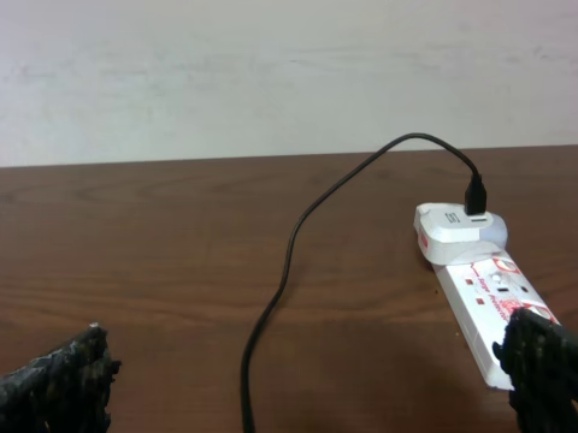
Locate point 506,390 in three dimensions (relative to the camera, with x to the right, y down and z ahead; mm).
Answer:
(48, 38, 85)

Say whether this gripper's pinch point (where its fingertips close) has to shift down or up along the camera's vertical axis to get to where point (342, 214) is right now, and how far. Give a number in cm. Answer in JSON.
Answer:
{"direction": "up", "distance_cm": 3.7}

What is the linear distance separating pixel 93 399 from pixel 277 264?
1.007ft

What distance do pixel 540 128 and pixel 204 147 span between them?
1.715 feet

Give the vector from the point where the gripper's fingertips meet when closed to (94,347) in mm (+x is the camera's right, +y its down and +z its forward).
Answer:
(-46, -4, -5)

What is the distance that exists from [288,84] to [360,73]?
0.105 metres

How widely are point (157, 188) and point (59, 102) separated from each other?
0.215 m

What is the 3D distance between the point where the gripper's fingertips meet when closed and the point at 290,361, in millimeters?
212

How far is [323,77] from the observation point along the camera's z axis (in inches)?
22.11

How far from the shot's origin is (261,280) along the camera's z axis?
14.71 inches

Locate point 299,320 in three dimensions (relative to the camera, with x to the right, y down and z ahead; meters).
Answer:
(0.009, 0.087, 0.329)

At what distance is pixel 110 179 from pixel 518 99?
62.0cm

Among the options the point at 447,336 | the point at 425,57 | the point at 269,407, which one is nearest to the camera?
the point at 269,407

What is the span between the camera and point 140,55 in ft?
1.823

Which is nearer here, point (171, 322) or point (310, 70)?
point (171, 322)

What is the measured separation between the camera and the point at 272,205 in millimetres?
495

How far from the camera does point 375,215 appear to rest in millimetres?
460

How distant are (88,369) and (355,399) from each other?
217 millimetres

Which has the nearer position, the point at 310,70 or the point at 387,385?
the point at 387,385

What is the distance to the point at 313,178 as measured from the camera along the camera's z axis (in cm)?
55.1

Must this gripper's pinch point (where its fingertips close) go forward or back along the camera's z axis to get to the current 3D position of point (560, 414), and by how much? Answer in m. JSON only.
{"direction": "back", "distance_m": 0.024}

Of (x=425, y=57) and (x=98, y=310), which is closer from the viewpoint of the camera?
(x=98, y=310)

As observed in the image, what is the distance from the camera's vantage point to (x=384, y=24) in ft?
1.712

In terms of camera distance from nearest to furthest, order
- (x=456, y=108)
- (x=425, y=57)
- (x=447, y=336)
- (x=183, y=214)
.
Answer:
(x=447, y=336) < (x=183, y=214) < (x=425, y=57) < (x=456, y=108)

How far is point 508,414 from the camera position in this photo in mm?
84

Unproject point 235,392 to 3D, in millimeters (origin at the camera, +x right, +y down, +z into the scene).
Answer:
(-37, 124, 274)

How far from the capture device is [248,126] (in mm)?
606
